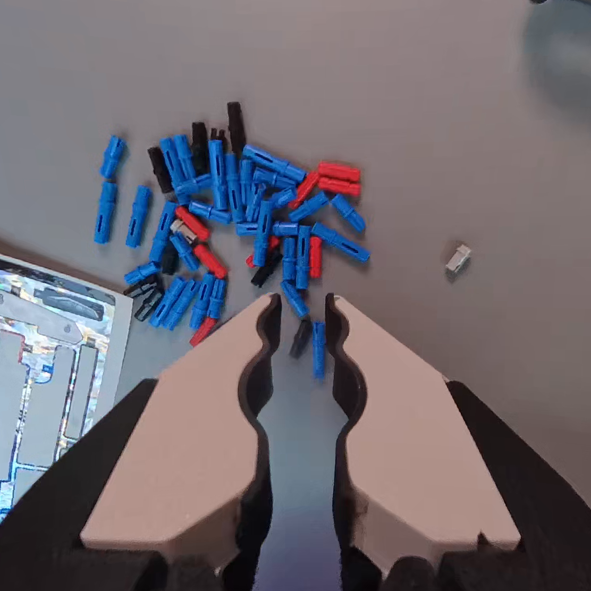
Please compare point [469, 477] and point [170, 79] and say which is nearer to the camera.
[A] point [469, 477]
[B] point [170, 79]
A
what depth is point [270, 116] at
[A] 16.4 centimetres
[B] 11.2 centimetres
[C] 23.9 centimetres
A
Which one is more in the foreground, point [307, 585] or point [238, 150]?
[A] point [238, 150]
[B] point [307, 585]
A
